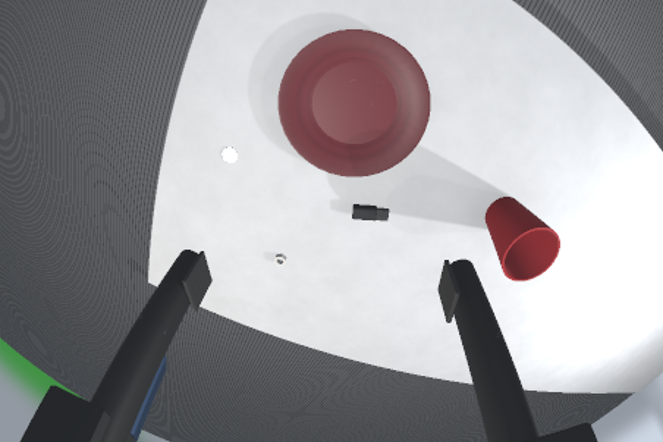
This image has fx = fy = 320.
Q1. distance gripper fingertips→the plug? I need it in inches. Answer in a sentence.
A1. Right now, the plug is 12.5 in from the gripper tips.

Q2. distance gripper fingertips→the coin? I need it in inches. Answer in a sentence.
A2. Right now, the coin is 13.3 in from the gripper tips.

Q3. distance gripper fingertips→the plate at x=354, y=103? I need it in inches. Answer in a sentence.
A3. Right now, the plate is 11.6 in from the gripper tips.

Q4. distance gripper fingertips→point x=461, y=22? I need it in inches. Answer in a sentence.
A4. Right now, point x=461, y=22 is 13.4 in from the gripper tips.

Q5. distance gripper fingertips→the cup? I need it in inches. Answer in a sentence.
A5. Right now, the cup is 15.4 in from the gripper tips.

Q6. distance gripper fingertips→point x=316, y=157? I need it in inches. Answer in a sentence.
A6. Right now, point x=316, y=157 is 11.5 in from the gripper tips.

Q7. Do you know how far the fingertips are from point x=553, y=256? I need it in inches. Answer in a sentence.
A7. From the fingertips, the distance to point x=553, y=256 comes to 14.5 in.

